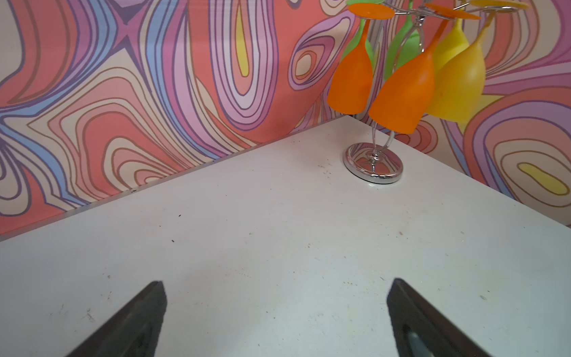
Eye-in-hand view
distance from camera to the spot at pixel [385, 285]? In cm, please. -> 37.8
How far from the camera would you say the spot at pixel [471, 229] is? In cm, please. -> 48.3
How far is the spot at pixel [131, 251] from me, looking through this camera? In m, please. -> 0.374
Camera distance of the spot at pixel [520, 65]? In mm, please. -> 519
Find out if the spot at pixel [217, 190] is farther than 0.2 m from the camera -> Yes
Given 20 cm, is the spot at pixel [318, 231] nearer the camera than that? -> No
